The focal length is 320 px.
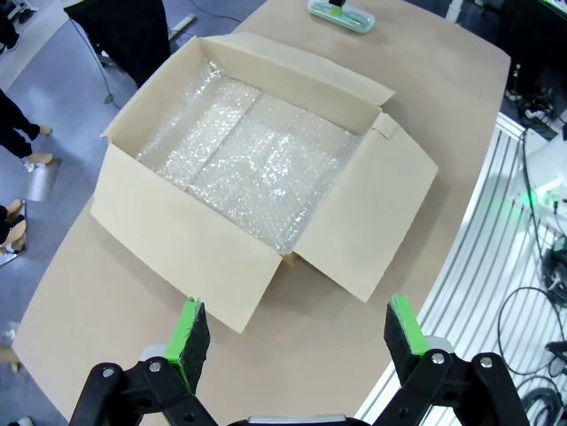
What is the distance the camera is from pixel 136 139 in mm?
522

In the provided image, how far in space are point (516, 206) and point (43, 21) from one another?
11.805 ft

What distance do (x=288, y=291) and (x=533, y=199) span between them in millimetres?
630

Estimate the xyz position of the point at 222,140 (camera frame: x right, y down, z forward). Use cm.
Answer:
(-10.6, -13.5, 54.5)

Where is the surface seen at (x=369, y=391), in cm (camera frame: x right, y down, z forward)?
(12.7, 25.4, 41.2)

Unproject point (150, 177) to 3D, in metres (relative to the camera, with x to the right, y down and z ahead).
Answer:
(-0.193, -0.058, 0.438)

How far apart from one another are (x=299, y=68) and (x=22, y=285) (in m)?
1.97

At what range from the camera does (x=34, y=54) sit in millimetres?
2082

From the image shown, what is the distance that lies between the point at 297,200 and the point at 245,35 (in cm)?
36.3

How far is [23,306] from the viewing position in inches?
55.18

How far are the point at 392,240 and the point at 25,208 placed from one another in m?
2.15

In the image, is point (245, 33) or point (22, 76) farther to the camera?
point (22, 76)

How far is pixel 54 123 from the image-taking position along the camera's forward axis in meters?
1.76

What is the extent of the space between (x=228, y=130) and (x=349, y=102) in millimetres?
217

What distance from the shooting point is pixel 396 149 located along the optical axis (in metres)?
0.43

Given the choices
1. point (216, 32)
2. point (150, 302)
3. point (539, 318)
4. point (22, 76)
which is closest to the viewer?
point (150, 302)

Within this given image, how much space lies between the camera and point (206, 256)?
41.7 centimetres

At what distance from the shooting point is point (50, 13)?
198.9 centimetres

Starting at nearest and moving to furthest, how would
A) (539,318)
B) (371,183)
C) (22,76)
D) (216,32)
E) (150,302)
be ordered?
(371,183) → (150,302) → (539,318) → (216,32) → (22,76)

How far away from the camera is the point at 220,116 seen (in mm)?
560

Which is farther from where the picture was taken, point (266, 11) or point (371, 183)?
point (266, 11)

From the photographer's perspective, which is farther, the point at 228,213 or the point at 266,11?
the point at 266,11

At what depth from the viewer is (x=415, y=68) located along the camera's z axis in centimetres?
57.4
